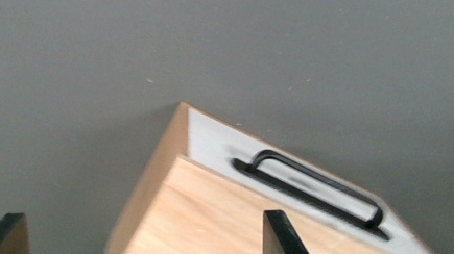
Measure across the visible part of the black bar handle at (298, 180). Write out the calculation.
Real span ≈ 16.8 cm
Edges: (252, 159), (381, 220)
Span in the image = sqrt((381 - 252)^2 + (220 - 159)^2) = 143 px
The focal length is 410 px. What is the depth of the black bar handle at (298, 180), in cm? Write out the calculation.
Distance from the camera = focal length * real span / span in the image = 410 * 16.8 / 143 = 48.2 cm
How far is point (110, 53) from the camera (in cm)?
59.0
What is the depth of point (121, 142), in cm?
62.2
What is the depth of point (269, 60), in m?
0.58
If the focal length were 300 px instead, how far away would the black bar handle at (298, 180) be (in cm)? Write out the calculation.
Distance from the camera = focal length * real span / span in the image = 300 * 16.8 / 143 = 35.2 cm
